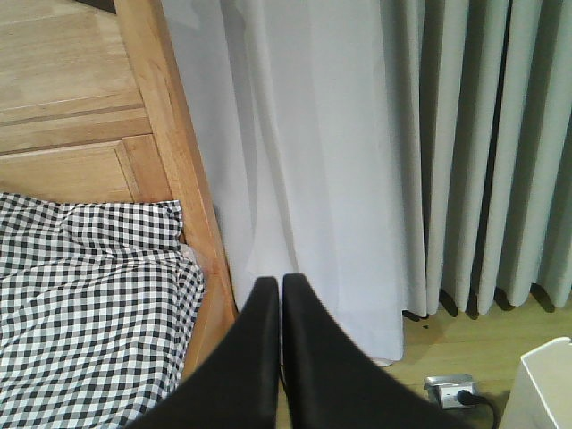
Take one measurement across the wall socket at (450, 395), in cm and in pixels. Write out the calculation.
True size ≈ 8.5 cm
Edges: (449, 376), (451, 408)
Size in the image = sqrt((451 - 449)^2 + (408 - 376)^2) = 32 px
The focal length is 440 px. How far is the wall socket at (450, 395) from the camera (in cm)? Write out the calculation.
Depth = focal length * true size / size in the image = 440 * 8.5 / 32 = 116.9 cm
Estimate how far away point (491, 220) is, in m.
1.118
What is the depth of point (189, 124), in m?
0.875
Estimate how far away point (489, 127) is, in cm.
100.8
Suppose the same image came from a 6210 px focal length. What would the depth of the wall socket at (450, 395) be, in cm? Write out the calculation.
Depth = focal length * true size / size in the image = 6210 * 8.5 / 32 = 1649.5 cm
